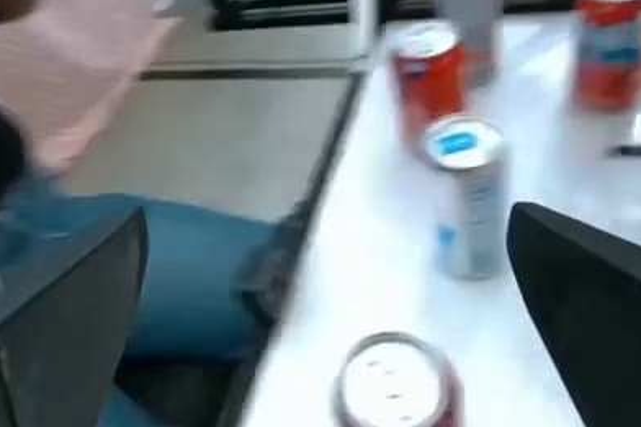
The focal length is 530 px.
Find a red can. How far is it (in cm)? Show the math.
Position in the image: (399, 395)
Edge pixels: (336, 386), (458, 386)
Size in pixels = 458 - 336 = 122 px
Actual size ≈ 6.3 cm
Depth = focal length · actual size / size in pixels = 530 · 6.3 / 122 = 27.4 cm
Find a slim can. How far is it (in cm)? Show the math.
Position in the image: (465, 146)
Edge pixels: (435, 198), (504, 196)
Size in pixels = √((504 - 435)² + (198 - 196)²) = 69 px
Actual size ≈ 4.5 cm
Depth = focal length · actual size / size in pixels = 530 · 4.5 / 69 = 34.6 cm
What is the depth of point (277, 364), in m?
0.427
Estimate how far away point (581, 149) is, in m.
0.478
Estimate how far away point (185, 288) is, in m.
0.502
